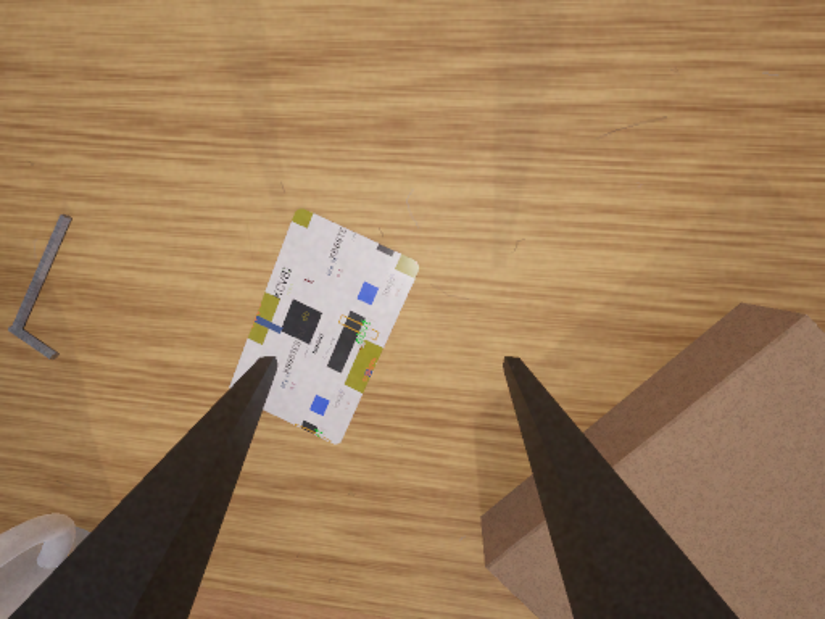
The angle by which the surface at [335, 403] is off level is 0 deg.
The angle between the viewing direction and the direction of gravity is 11 deg.
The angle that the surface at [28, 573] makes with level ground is 82 deg.
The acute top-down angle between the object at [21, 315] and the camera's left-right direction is 56 deg.
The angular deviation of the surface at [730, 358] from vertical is 0 deg.
